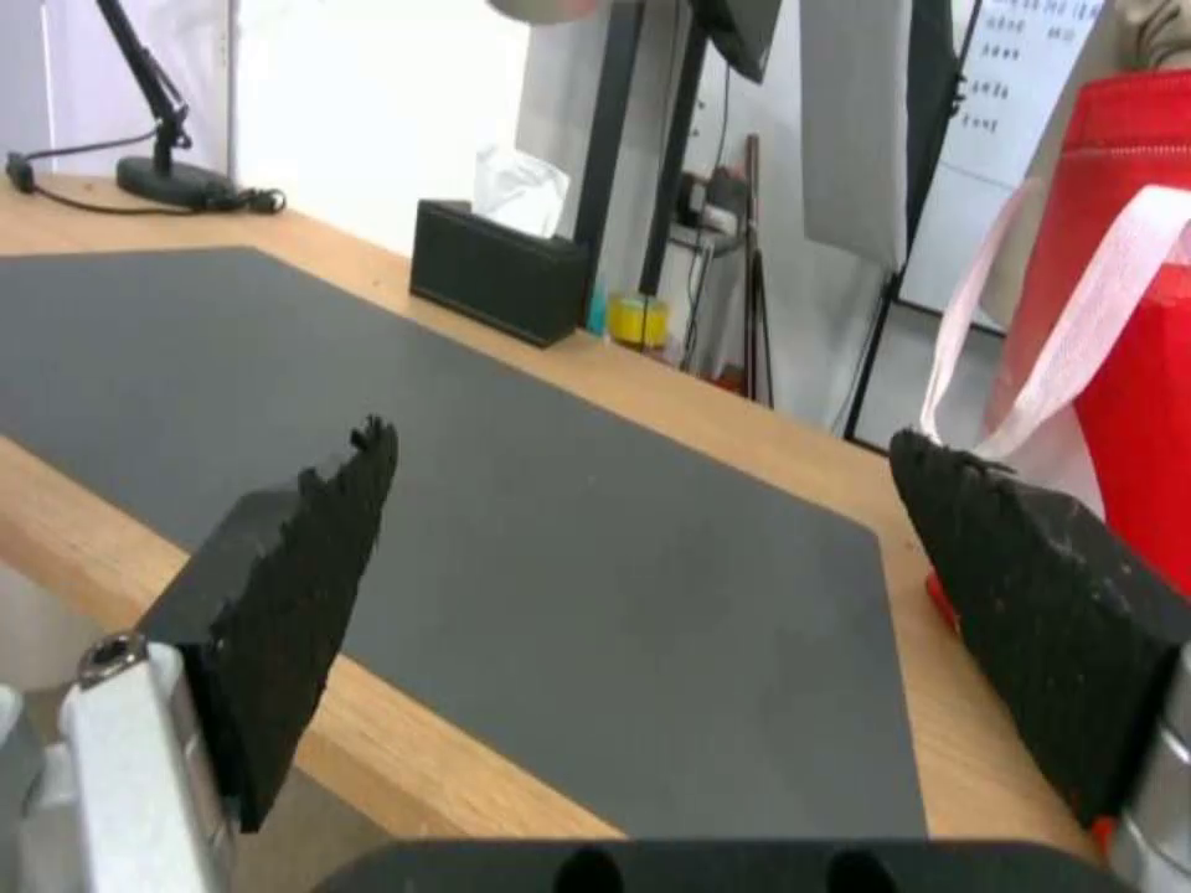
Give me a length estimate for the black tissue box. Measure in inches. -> ~9.4 inches
